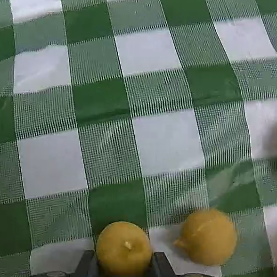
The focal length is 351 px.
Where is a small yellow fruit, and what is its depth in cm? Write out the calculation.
Pixel: (124, 248)
Edges: (96, 252), (151, 247)
Span in pixels = √((151 − 96)² + (252 − 247)²) = 55 px
True span ≈ 2.3 cm
Depth = focal length × true span / span in pixels = 351 × 2.3 / 55 = 14.7 cm
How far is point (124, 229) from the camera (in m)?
0.146
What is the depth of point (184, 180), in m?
0.173
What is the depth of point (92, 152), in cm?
17.6
